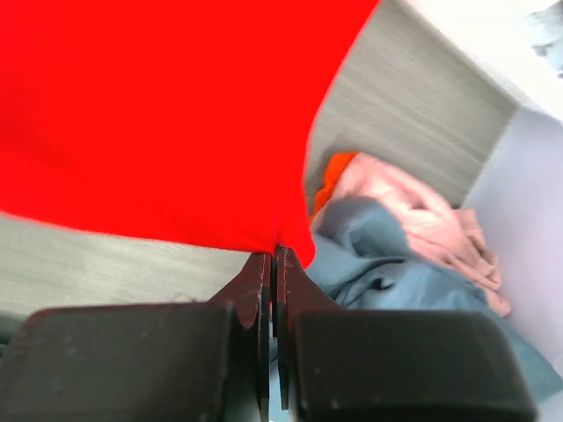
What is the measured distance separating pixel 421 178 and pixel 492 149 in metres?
0.090

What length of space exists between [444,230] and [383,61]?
0.164 m

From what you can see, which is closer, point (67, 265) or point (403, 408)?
point (403, 408)

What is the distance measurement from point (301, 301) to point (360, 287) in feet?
0.639

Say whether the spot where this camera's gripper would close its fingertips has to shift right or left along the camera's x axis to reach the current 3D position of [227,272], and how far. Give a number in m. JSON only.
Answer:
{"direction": "left", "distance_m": 0.048}

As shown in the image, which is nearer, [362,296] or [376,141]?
[362,296]

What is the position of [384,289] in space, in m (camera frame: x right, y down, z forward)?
(0.072, 0.056, 0.242)

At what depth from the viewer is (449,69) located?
320mm

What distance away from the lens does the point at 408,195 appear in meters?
0.304

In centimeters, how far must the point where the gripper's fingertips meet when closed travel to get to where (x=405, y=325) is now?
11.7

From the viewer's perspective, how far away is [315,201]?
316mm

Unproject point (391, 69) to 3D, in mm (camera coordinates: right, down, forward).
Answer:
(97, -126, 304)

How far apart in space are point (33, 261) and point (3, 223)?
3.6cm

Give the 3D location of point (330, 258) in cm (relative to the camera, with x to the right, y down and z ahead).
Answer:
(3.5, 3.6, 25.6)

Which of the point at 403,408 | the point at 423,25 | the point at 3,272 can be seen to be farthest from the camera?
the point at 423,25

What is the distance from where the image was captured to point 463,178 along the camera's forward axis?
363mm

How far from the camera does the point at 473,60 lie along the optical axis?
0.321 meters

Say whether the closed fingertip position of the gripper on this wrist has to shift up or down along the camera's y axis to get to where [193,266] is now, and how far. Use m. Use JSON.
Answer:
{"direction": "down", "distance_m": 0.032}

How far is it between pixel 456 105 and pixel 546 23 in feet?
0.321

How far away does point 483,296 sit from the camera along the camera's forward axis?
31.0 centimetres

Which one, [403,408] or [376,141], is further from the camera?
[376,141]

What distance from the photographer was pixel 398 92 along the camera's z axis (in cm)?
31.2

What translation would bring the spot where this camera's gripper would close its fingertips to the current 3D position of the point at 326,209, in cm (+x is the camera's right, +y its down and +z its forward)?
(3.9, -1.9, 13.6)

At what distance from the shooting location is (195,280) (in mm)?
310

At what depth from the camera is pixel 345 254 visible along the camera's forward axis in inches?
9.72

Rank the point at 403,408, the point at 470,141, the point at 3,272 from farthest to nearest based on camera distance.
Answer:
the point at 470,141, the point at 3,272, the point at 403,408
